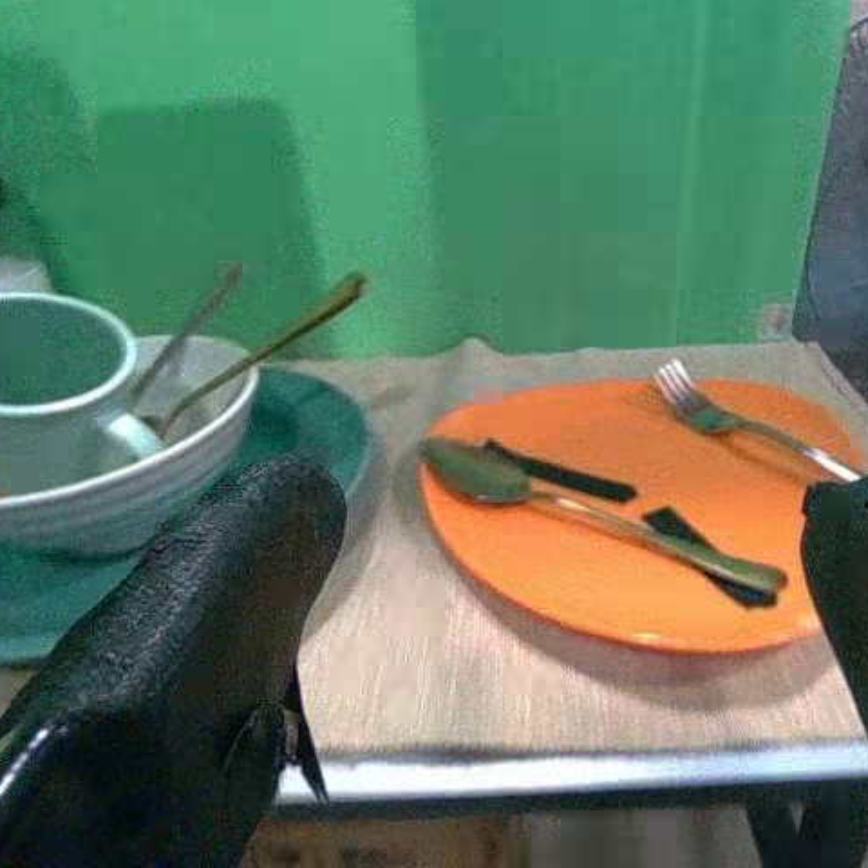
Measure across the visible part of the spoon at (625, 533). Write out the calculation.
Real span ≈ 17.7 cm
Edge pixels: (422, 451), (768, 592)
Span in the image = sqrt((768 - 422)^2 + (592 - 451)^2) = 374 px
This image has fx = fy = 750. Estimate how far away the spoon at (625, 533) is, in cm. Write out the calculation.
Depth = focal length * real span / span in the image = 750 * 17.7 / 374 = 35.5 cm
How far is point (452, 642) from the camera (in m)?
0.30
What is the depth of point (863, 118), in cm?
71.9
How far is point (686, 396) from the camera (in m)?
0.43
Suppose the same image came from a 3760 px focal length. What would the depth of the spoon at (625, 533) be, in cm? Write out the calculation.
Depth = focal length * real span / span in the image = 3760 * 17.7 / 374 = 177.9 cm
